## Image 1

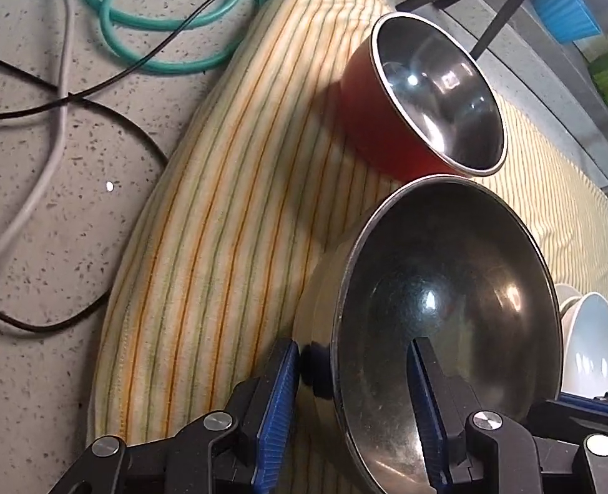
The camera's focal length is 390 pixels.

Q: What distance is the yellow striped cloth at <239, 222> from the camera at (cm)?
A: 18.2 cm
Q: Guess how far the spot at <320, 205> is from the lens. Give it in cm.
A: 20.7 cm
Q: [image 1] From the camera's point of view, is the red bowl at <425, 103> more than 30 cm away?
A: No
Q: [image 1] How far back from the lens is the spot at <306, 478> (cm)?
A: 16.4 cm
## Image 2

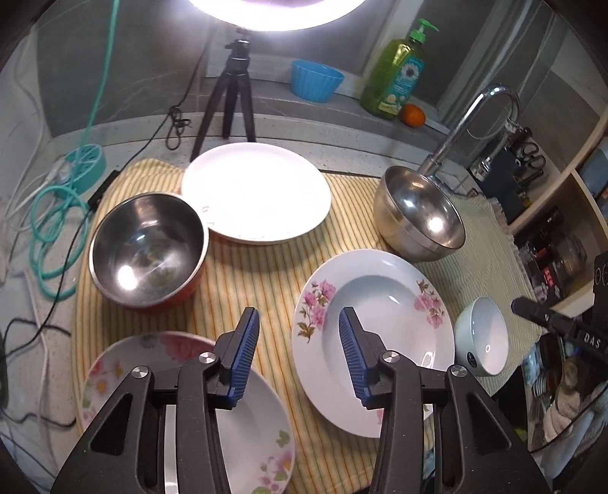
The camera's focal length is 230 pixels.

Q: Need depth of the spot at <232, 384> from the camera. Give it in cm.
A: 6.9 cm
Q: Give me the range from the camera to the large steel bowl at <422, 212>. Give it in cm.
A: 32.3 cm
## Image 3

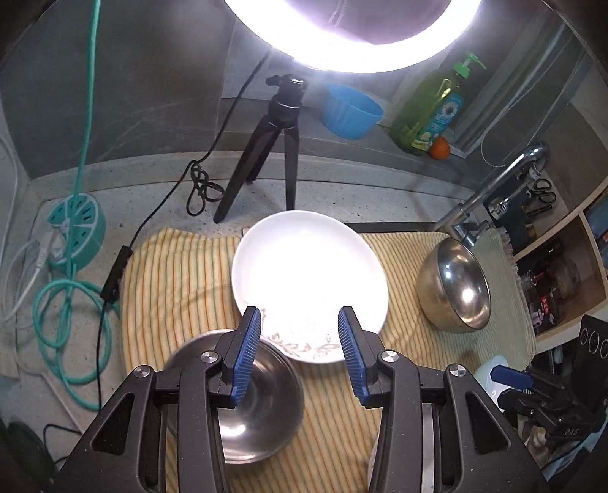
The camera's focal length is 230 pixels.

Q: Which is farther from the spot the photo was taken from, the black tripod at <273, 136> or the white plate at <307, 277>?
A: The white plate
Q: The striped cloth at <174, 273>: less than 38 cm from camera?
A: Yes
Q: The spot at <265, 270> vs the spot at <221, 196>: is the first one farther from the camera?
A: No
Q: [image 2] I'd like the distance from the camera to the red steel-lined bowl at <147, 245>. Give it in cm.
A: 19.4 cm
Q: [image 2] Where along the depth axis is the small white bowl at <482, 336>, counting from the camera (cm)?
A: 24.9 cm
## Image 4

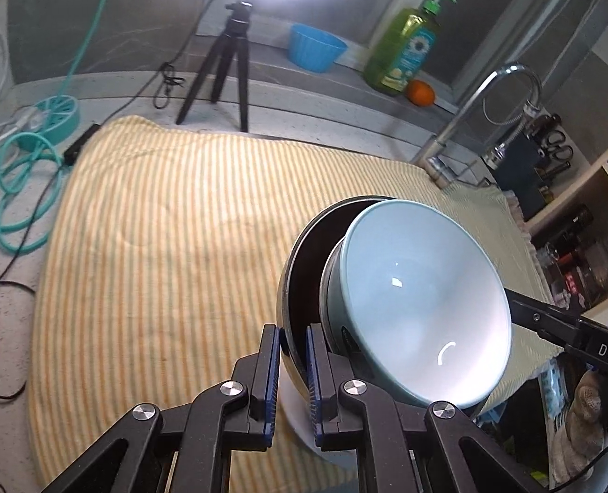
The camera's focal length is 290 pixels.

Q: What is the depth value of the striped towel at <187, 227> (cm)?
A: 27.1 cm
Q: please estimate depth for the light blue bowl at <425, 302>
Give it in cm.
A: 14.6 cm
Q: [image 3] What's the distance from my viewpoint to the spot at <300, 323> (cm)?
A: 24.6 cm
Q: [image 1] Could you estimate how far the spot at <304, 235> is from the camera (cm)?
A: 19.8 cm
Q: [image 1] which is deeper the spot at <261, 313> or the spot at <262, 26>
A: The spot at <262, 26>
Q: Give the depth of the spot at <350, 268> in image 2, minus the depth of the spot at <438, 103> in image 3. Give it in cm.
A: -8.0 cm
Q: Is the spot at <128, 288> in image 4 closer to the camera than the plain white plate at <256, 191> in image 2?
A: Yes
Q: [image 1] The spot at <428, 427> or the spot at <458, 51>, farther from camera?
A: The spot at <458, 51>
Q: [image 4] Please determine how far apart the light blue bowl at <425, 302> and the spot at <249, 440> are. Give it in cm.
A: 11.7 cm
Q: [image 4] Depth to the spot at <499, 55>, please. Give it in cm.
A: 56.7 cm
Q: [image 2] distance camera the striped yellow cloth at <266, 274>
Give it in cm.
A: 24.0 cm
